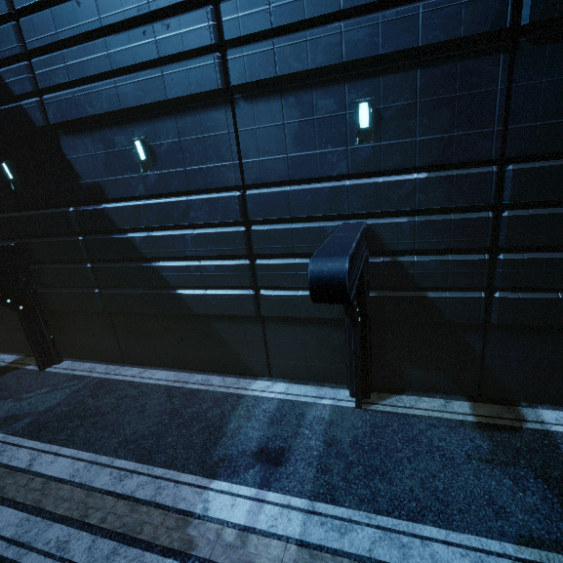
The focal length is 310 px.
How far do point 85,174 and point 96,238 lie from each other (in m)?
2.00

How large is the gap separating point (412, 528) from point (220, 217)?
8017 millimetres

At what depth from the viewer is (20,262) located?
11520 millimetres

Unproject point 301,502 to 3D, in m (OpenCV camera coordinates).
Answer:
(0.42, 4.37, 6.21)

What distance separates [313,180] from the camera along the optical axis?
314 inches

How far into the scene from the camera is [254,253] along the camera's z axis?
8.73 m

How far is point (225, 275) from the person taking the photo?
9246 mm

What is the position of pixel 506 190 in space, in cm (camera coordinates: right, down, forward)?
(477, -191, 640)

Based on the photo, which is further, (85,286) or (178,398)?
(85,286)

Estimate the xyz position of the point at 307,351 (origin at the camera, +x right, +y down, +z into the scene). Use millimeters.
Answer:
(816, 2127, 9446)

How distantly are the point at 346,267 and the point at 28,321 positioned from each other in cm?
1294

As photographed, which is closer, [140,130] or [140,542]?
[140,542]

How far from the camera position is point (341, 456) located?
23.3 feet

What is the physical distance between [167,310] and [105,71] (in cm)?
687

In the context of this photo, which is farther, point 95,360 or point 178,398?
point 95,360

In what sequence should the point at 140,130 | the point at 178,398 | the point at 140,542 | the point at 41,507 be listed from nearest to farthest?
the point at 140,542, the point at 41,507, the point at 140,130, the point at 178,398

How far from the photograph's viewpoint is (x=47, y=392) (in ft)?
36.1

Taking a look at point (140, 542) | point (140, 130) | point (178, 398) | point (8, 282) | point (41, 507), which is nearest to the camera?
point (140, 542)

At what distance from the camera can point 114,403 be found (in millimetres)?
9984

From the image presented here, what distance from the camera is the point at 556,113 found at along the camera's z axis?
19.3 ft

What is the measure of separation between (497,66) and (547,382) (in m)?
7.28

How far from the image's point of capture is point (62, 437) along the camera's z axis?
28.9ft

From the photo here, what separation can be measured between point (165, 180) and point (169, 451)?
7229 millimetres
